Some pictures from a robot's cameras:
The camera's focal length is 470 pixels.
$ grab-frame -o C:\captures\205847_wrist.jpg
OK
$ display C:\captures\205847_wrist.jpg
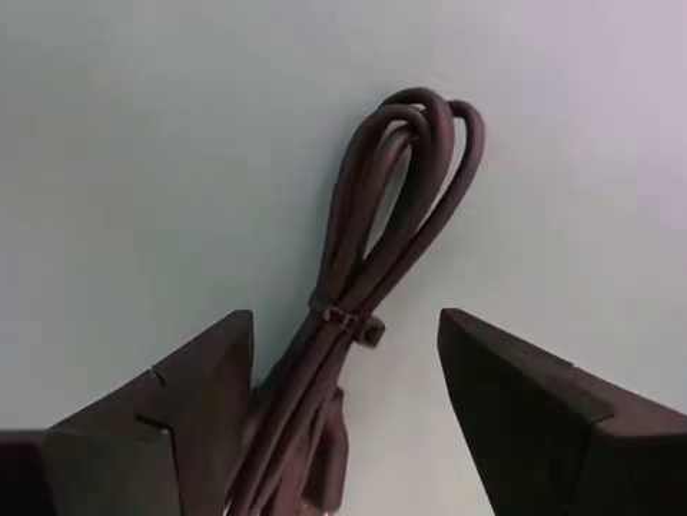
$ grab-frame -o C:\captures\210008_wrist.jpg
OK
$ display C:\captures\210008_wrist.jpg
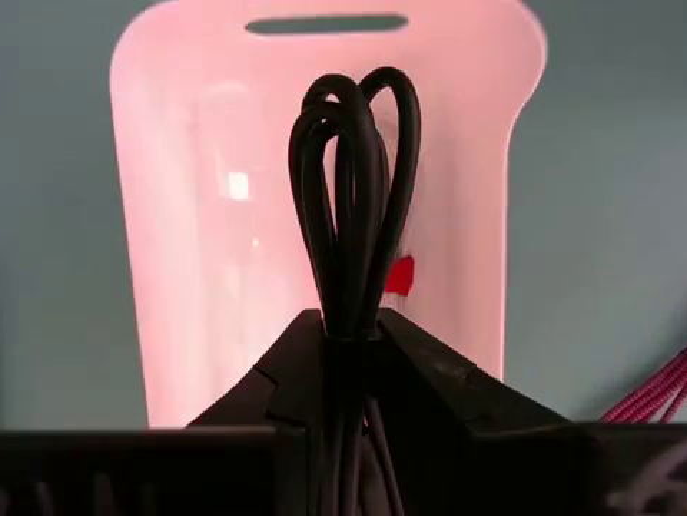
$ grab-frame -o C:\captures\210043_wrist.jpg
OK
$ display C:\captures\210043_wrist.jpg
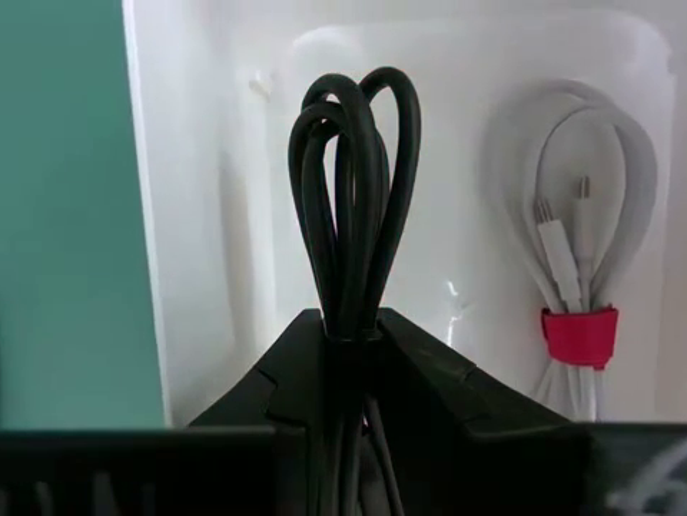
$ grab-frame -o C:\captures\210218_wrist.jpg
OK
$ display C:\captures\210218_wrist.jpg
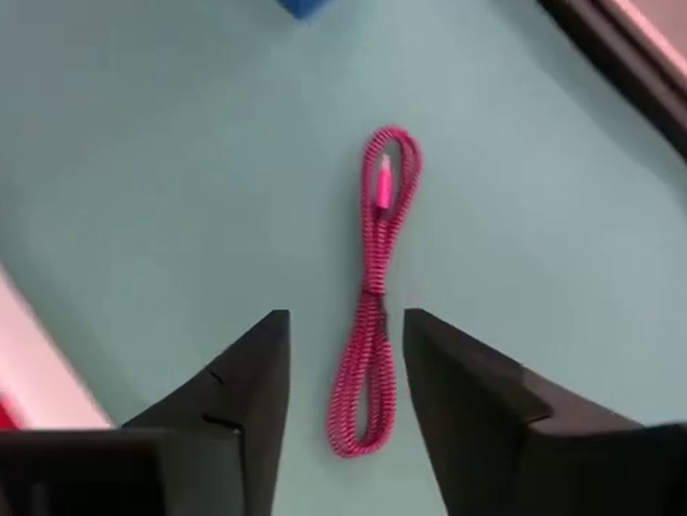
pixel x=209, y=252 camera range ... 22.4 centimetres
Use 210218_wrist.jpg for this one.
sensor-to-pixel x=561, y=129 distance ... 24.2 centimetres
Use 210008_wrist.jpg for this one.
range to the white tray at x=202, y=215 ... 22.0 centimetres
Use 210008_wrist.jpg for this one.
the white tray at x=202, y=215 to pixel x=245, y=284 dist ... 3.9 centimetres
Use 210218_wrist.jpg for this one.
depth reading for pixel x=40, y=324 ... 21.3 centimetres
